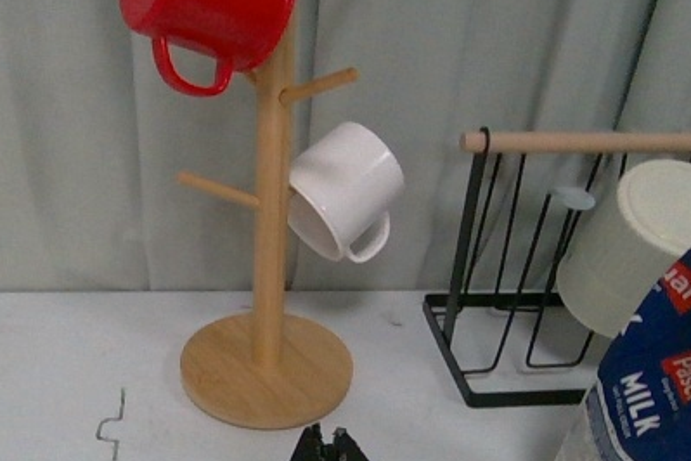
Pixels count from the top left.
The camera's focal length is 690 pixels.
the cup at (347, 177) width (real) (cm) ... 8.7
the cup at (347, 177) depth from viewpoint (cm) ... 43.8
